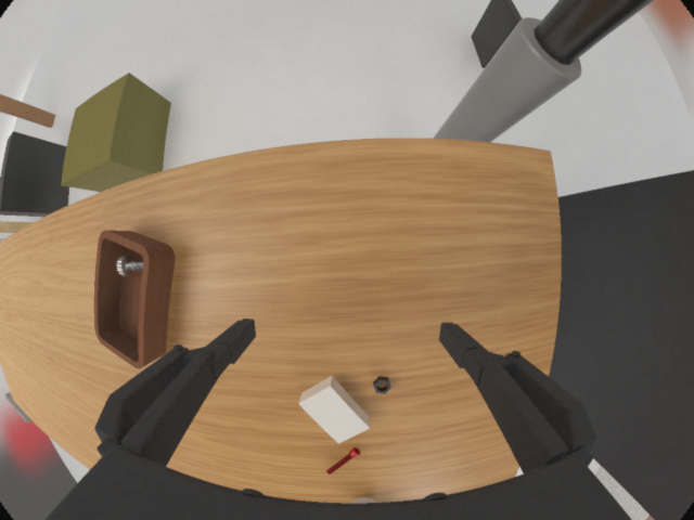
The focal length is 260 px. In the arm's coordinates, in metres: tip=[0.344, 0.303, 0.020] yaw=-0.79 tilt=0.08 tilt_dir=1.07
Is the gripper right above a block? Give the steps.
Block: at (334, 410)
Where the gripper would land: (349, 311)
Error right in the picture ≈ -0.010 m
Error up in the picture ≈ -0.078 m
Picture right, in the arm's axes = (cos(yaw), sin(yaw)) = (cos(-0.79), sin(-0.79)) = (0.704, -0.710)
Picture up, in the arm's axes = (-sin(yaw), cos(yaw)) = (0.710, 0.704)
Move = error right × picture right + error up × picture up = -0.010 × (0.704, -0.710) + (-0.078) × (0.710, 0.704) = (-0.062, -0.048) m
Target = tip + move = (0.344, 0.303) + (-0.062, -0.048) = (0.282, 0.255) m
Distance to move = √((-0.062)² + (-0.048)²) = 0.078 m
Lined up (within 0.02 m)? 0.078 ≥ 0.02, so no
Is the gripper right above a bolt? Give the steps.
Bolt: at (344, 459)
Where the gripper would land: (349, 311)
Error right in the picture ≈ -0.001 m
Error up in the picture ≈ -0.149 m
Picture right, in the arm's axes = (cos(yaw), sin(yaw)) = (cos(-0.79), sin(-0.79)) = (0.704, -0.710)
Picture up, in the arm's axes = (-sin(yaw), cos(yaw)) = (0.710, 0.704)
Move = error right × picture right + error up × picture up = -0.001 × (0.704, -0.710) + (-0.149) × (0.710, 0.704) = (-0.106, -0.104) m
Target = tip + move = (0.344, 0.303) + (-0.106, -0.104) = (0.238, 0.199) m
Distance to move = √((-0.106)² + (-0.104)²) = 0.148 m
Lined up (within 0.02 m)? 0.148 ≥ 0.02, so no
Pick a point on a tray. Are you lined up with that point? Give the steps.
Tray: at (125, 297)
Where the gripper would land: (349, 311)
Error right in the picture ≈ -0.226 m
Error up in the picture ≈ -0.004 m
Picture right, in the arm's axes = (cos(yaw), sin(yaw)) = (cos(-0.79), sin(-0.79)) = (0.704, -0.710)
Picture up, in the arm's axes = (-sin(yaw), cos(yaw)) = (0.710, 0.704)
Move = error right × picture right + error up × picture up = -0.226 × (0.704, -0.710) + (-0.004) × (0.710, 0.704) = (-0.162, 0.158) m
Target = tip + move = (0.344, 0.303) + (-0.162, 0.158) = (0.182, 0.461) m
Distance to move = √((-0.162)² + 0.158²) = 0.226 m
Lined up (within 0.02 m)? 0.226 ≥ 0.02, so no
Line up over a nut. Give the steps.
Nut: at (382, 389)
Where the gripper would land: (349, 311)
Error right in the picture ≈ 0.028 m
Error up in the picture ≈ -0.066 m
Picture right, in the arm's axes = (cos(yaw), sin(yaw)) = (cos(-0.79), sin(-0.79)) = (0.704, -0.710)
Picture up, in the arm's axes = (-sin(yaw), cos(yaw)) = (0.710, 0.704)
Move = error right × picture right + error up × picture up = 0.028 × (0.704, -0.710) + (-0.066) × (0.710, 0.704) = (-0.027, -0.066) m
Target = tip + move = (0.344, 0.303) + (-0.027, -0.066) = (0.317, 0.237) m
Distance to move = √((-0.027)² + (-0.066)²) = 0.071 m
Lined up before the move (within 0.02 m)? 0.071 ≥ 0.02, so no
